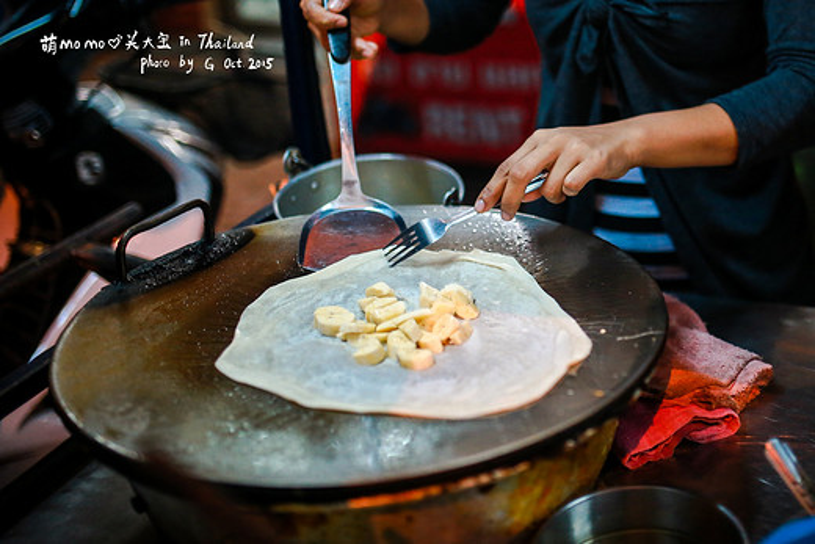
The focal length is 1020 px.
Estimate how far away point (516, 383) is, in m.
0.85
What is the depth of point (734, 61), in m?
1.15
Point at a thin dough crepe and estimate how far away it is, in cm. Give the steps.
Position in the image: (386, 388)
Endpoints: (220, 356), (586, 337)
Span in the image = sqrt((586 - 220)^2 + (356 - 337)^2) = 366 px
Real span: about 32.5 cm
Depth = focal length * real span / span in the image = 1020 * 32.5 / 366 = 90.6 cm
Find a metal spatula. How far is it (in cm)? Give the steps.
Position in the image: (351, 206)
Endpoints: (345, 27), (345, 256)
Span in the image = 256 - 27 = 229 px
Real span: about 24.5 cm
Depth = focal length * real span / span in the image = 1020 * 24.5 / 229 = 109.1 cm
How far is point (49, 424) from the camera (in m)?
1.10
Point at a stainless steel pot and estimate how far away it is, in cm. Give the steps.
Position in the image: (373, 182)
Endpoints: (281, 187), (460, 177)
Span in the image = sqrt((460 - 281)^2 + (187 - 177)^2) = 179 px
Real span: about 23.8 cm
Depth = focal length * real span / span in the image = 1020 * 23.8 / 179 = 135.6 cm
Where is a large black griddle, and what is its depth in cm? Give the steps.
Position in the image: (297, 446)
Endpoints: (52, 389), (663, 337)
Span in the image = sqrt((663 - 52)^2 + (389 - 337)^2) = 613 px
Real span: about 51.9 cm
Depth = focal length * real span / span in the image = 1020 * 51.9 / 613 = 86.4 cm
